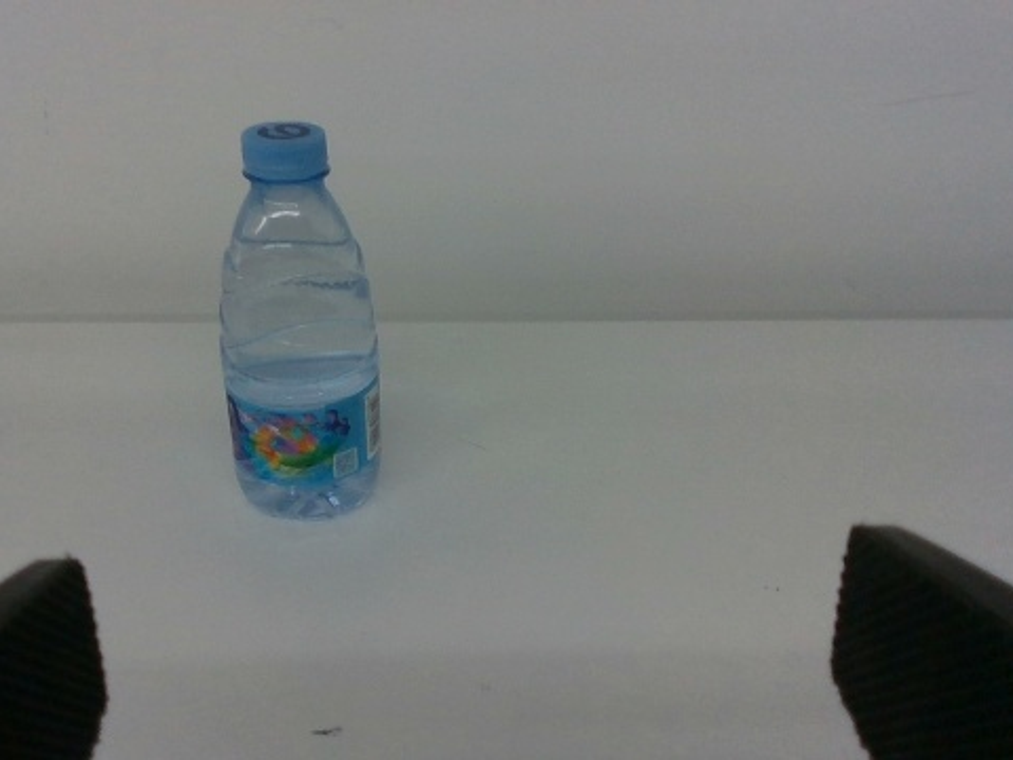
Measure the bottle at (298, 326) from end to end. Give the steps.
Actual size ≈ 16.0 cm
Edge pixels: (289, 124), (307, 518)
Size in the image = √((307 - 289)² + (518 - 124)²) = 394 px
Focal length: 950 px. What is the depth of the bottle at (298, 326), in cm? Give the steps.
Distance from the camera = focal length · actual size / size in the image = 950 · 16.0 / 394 = 38.6 cm
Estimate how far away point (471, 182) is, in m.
0.602
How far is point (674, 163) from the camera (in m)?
0.598
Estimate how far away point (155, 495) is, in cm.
44.1
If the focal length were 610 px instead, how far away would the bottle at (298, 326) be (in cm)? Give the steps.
Distance from the camera = focal length · actual size / size in the image = 610 · 16.0 / 394 = 24.8 cm
